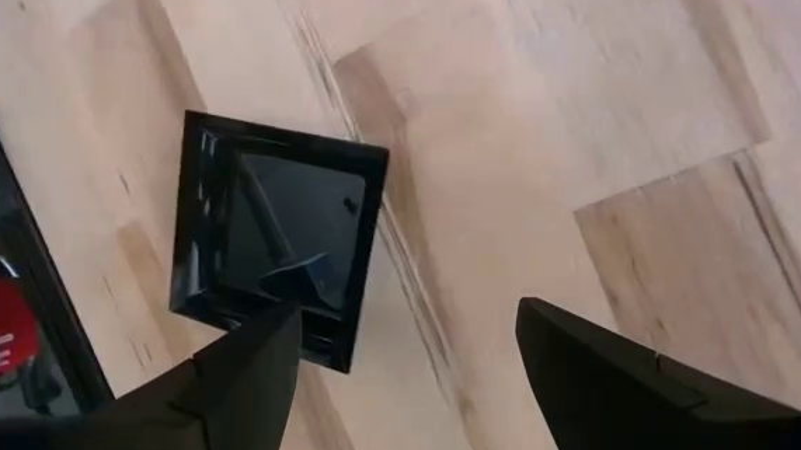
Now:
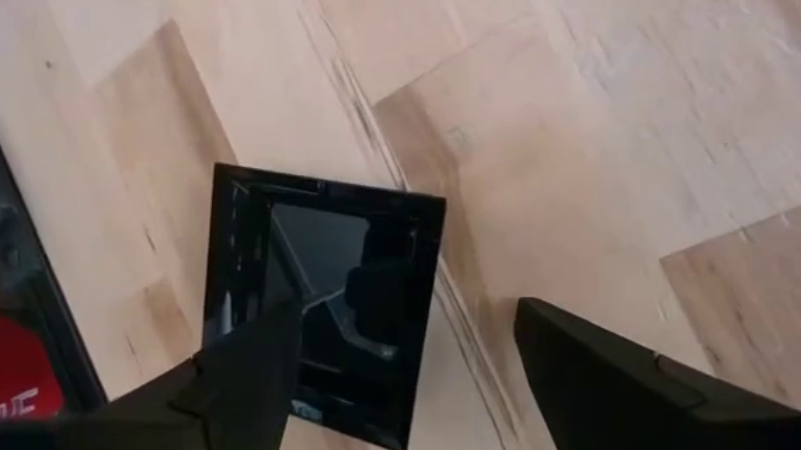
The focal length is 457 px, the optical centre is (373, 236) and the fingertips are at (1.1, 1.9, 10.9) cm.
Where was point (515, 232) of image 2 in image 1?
[452, 182]
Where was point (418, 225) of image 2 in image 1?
[367, 173]
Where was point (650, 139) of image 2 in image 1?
[570, 108]
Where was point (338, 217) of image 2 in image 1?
[298, 166]
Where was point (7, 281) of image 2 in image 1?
out of view
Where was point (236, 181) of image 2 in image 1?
[205, 128]
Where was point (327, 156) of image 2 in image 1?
[289, 108]
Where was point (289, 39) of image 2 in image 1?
out of view
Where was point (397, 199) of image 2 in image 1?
[349, 149]
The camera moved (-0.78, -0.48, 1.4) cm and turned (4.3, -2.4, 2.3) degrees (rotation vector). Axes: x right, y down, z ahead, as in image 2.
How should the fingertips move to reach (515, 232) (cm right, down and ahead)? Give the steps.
In image 1: (452, 182)
Lens distortion: small
Corrected for the turn = (452, 182) rotated by (-4.3, 2.4, -2.3) degrees = (470, 213)
Shift in x = 470 - 515 = -45 px
Pixels from centre = 470 - 373 = 97 px
Depth = (focal length · move right - pixels from centre · move ahead) / shift = (457 · (-0.78) - 97 · 1.4) / (-45) = (-356.46 - 135.8) / (-45) = -492.26 / (-45) = 10.9 cm
Right of the camera = (x - centre x) · depth / focal length = (515 - 373) · 10.9 / 457 = 3.4 cm
Down from the camera = (y - centre y) · depth / focal length = (232 - 236) · 10.9 / 457 = -0.1 cm
Offset = (right, down, depth) - fingertips = (3.4, -0.1, 10.9) - (1.1, 1.9, 10.9) = (2.3, -2.0, 0.0) cm
Between the fingers? no
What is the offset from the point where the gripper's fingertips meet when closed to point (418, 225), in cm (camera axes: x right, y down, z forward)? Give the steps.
In image 1: (367, 173)
Lens distortion: small
Corrected for the turn = (367, 173) rotated by (-4.3, 2.4, -2.3) degrees = (384, 208)
Shift in x = 384 - 418 = -34 px
Pixels from centre = 384 - 373 = 11 px
Depth = (focal length · move right - pixels from centre · move ahead) / shift = (457 · (-0.78) - 11 · 1.4) / (-34) = (-356.46 - 15.4) / (-34) = -371.86 / (-34) = 10.9 cm
Right of the camera = (x - centre x) · depth / focal length = (418 - 373) · 10.9 / 457 = 1.1 cm
Down from the camera = (y - centre y) · depth / focal length = (225 - 236) · 10.9 / 457 = -0.3 cm
Offset = (right, down, depth) - fingertips = (1.1, -0.3, 10.9) - (1.1, 1.9, 10.9) = (0.0, -2.2, 0.0) cm
Between the fingers? no
